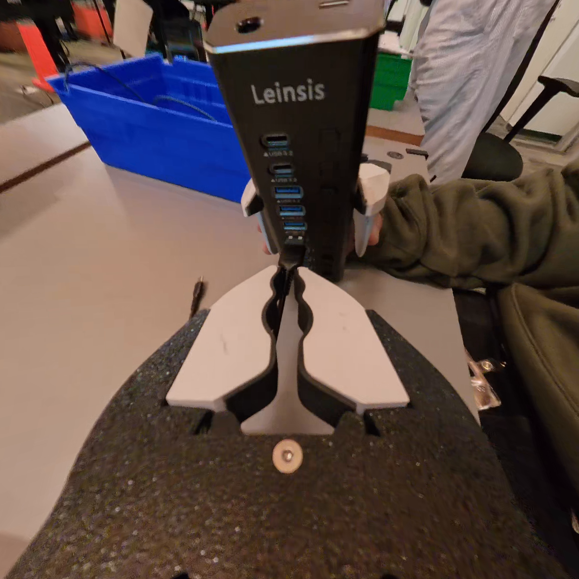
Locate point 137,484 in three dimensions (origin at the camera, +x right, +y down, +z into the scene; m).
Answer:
(-0.028, 0.036, 0.045)

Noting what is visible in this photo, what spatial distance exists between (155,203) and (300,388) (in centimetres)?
35.4

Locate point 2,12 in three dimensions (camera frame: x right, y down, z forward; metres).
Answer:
(-1.350, -1.306, 1.144)

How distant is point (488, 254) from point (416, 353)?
279 mm

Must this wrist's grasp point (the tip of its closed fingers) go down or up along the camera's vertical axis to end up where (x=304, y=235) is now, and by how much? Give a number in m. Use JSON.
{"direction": "up", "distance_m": 0.023}

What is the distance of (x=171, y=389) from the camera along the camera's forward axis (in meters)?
0.07

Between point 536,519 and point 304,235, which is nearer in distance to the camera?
point 304,235

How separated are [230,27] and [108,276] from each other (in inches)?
10.04

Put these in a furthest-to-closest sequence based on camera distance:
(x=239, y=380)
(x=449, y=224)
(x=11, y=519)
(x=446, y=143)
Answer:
(x=446, y=143), (x=449, y=224), (x=11, y=519), (x=239, y=380)

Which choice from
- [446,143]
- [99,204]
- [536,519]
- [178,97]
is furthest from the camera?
[446,143]

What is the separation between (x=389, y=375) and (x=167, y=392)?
0.201ft

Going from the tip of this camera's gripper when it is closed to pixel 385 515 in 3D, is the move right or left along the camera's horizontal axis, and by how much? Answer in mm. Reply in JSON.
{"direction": "right", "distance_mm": 17}

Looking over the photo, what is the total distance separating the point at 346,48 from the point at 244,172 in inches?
10.15

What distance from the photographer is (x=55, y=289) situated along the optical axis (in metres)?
0.24

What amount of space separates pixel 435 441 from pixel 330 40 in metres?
0.11

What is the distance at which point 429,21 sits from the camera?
2.293 ft

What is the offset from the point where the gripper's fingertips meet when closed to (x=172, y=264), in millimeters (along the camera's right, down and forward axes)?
(-130, -17, 129)

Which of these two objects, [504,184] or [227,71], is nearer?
[227,71]

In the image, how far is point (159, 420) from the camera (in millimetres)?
59

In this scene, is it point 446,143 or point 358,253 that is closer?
point 358,253

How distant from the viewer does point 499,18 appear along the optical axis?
58.1cm

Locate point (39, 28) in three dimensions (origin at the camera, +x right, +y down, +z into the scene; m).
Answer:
(-1.534, -1.601, 1.492)

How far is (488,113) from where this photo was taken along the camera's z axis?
31.59 inches

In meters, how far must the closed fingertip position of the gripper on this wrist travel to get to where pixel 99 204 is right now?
0.33

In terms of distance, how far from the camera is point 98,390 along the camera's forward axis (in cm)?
18.7

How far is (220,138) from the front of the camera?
277 mm

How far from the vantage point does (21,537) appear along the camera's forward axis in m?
0.14
